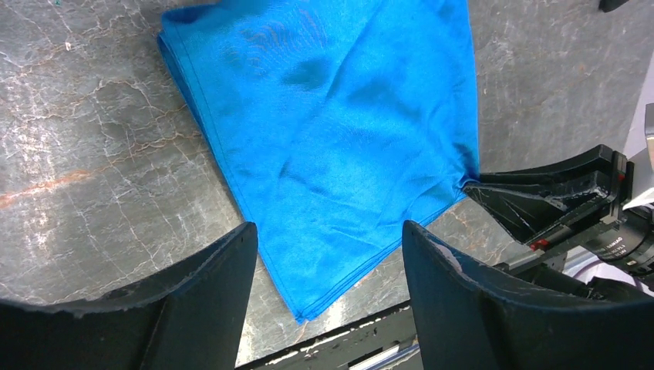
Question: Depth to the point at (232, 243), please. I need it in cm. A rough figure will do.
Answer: 12cm.

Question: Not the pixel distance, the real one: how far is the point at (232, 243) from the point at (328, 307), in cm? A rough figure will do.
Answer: 21cm.

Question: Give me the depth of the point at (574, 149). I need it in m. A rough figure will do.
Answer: 0.50m.

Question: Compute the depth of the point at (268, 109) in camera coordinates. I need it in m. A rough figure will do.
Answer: 0.22m.

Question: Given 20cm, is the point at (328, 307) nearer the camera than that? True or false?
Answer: False.

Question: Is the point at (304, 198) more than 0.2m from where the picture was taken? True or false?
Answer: True.

